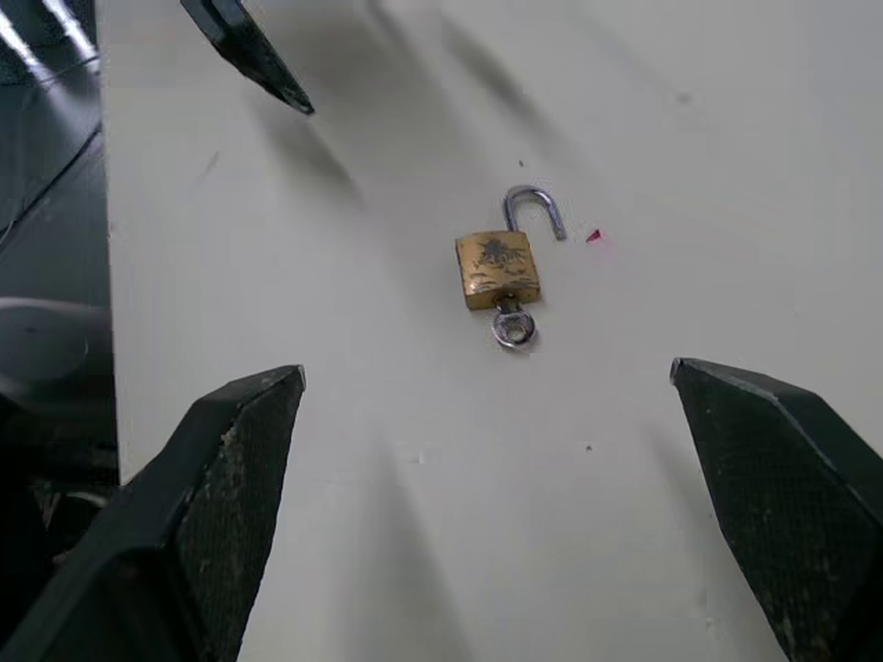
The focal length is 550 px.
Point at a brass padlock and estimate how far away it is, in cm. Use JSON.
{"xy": [498, 269], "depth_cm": 17.2}
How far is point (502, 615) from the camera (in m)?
0.130
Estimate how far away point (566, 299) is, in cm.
17.3
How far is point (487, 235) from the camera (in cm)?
17.9
